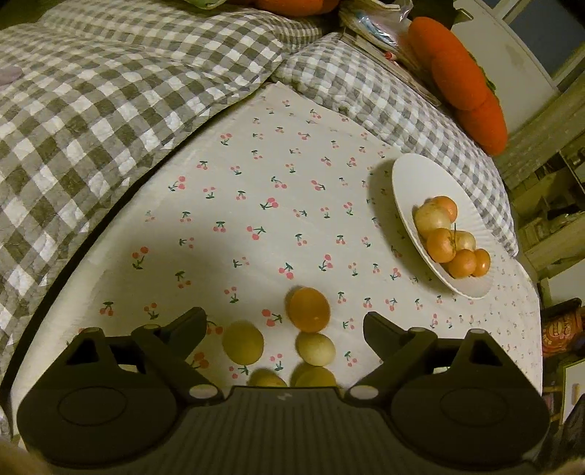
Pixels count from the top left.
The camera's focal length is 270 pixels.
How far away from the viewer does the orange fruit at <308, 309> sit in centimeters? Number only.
19.7
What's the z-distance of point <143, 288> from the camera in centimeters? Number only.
17.8
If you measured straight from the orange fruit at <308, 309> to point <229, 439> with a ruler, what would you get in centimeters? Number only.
15.7
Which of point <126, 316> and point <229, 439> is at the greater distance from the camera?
point <126, 316>
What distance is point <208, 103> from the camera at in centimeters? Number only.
23.0
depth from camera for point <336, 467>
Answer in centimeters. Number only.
3.6
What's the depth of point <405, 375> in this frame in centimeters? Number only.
6.5
